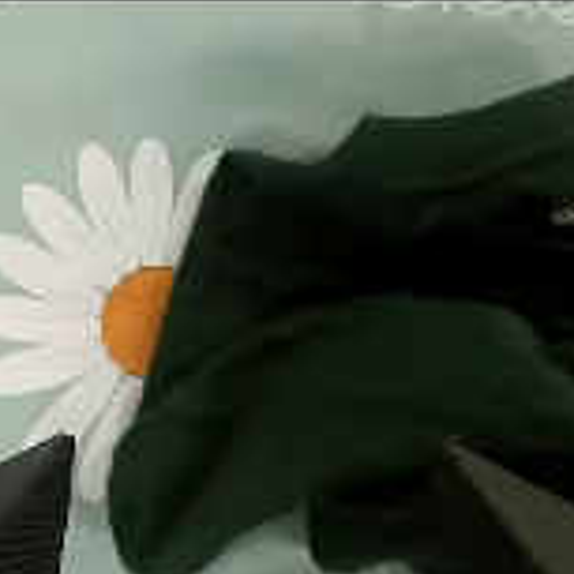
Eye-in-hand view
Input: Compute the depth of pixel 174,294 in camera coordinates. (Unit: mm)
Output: 291
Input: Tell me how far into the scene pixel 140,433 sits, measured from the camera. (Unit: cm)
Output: 28
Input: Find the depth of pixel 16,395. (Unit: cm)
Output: 28
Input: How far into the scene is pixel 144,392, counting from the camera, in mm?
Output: 288
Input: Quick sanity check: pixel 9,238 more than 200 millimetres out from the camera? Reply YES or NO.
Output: YES.
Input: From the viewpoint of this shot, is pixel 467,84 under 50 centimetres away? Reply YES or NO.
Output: YES.
